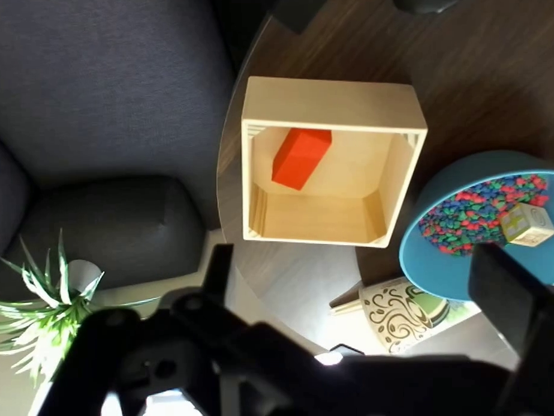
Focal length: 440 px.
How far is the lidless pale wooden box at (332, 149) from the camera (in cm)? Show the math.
Real size ~ 14.2 cm
Edges: (328, 243), (336, 81)
Size in pixels = sqrt((336 - 328)**2 + (243 - 81)**2) = 162 px
Distance = focal length * real size / size in pixels = 440 * 14.2 / 162 = 38.6 cm
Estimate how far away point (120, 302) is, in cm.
141.7
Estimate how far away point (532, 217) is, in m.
0.407
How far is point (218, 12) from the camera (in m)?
1.078
